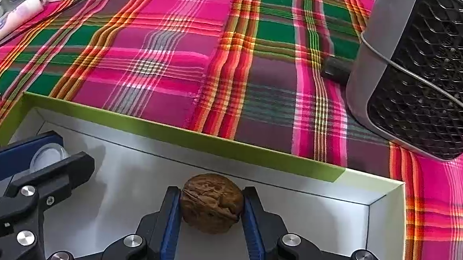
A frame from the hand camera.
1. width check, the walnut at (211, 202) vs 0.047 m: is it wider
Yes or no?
no
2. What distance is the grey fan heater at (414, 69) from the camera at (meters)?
It's 0.092 m away.
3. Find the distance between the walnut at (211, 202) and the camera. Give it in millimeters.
104 mm from the camera.
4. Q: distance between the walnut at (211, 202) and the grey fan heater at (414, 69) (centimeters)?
roughly 12.6 cm
